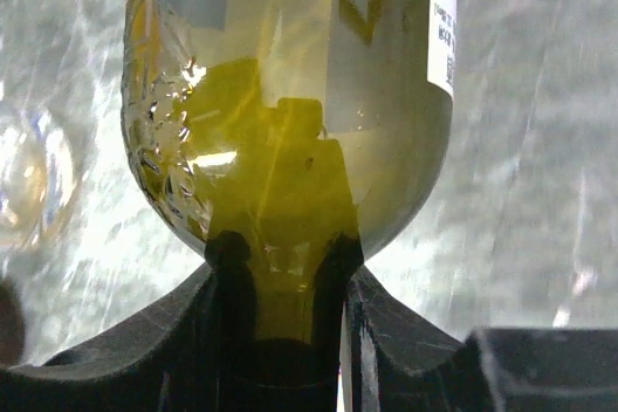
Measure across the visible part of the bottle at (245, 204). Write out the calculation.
Real size ≈ 5.9 cm
Opposite edges: (151, 204), (420, 204)
Apparent size = 420 - 151 = 269 px
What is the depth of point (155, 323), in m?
0.09
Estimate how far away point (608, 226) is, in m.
0.16
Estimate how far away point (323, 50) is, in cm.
9.4
